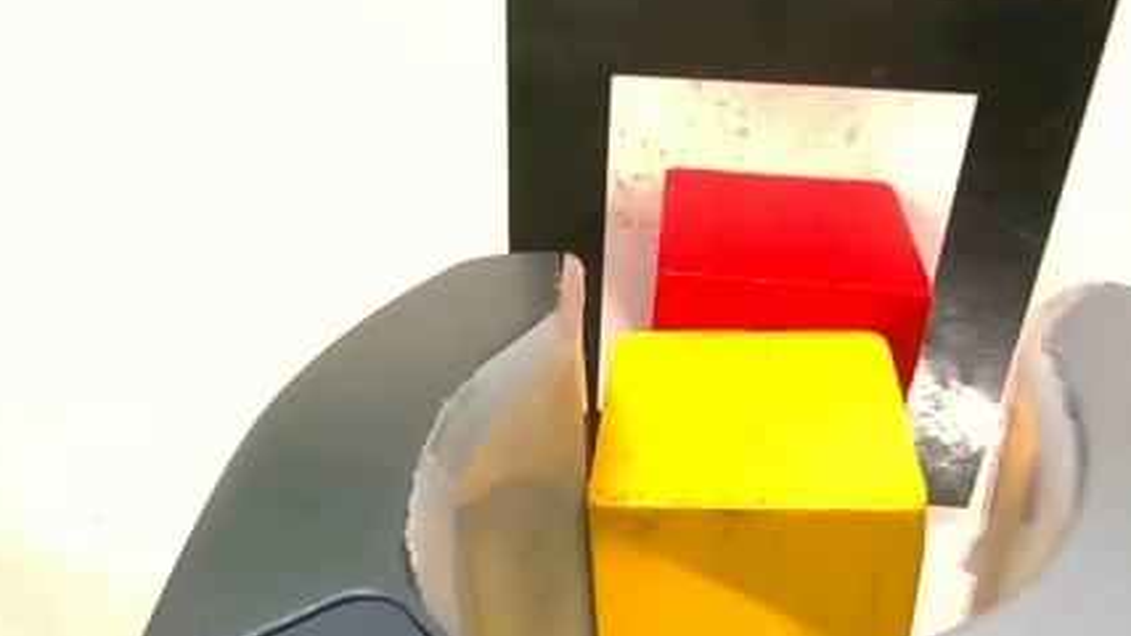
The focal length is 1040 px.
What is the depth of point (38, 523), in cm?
24.4
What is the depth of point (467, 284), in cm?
10.6
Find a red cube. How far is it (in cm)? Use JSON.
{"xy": [795, 255], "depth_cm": 15.2}
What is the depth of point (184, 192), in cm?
19.1
